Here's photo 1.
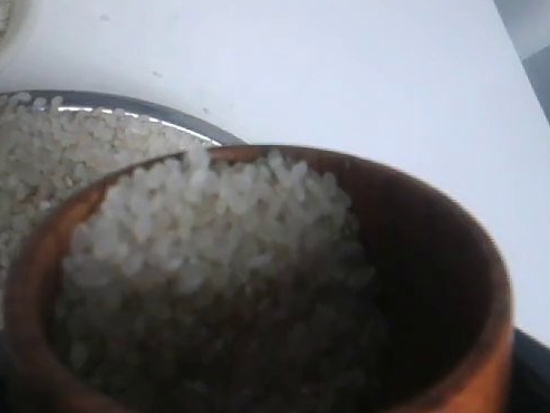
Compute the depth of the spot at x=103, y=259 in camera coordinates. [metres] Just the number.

0.09

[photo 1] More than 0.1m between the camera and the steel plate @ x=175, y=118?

yes

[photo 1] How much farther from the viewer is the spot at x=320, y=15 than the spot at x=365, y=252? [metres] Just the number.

0.23

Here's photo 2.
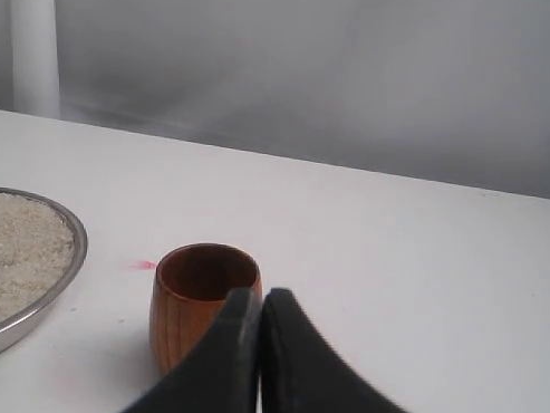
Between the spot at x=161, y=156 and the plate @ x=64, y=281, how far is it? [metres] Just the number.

0.32

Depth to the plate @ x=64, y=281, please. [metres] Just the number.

0.40

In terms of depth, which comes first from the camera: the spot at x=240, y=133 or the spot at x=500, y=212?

spot at x=500, y=212

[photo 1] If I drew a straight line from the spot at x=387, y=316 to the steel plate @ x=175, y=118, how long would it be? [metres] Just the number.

0.13

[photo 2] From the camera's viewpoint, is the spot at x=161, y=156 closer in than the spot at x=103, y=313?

no

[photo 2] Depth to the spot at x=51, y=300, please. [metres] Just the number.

0.39

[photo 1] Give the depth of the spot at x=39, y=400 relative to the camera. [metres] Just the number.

0.06

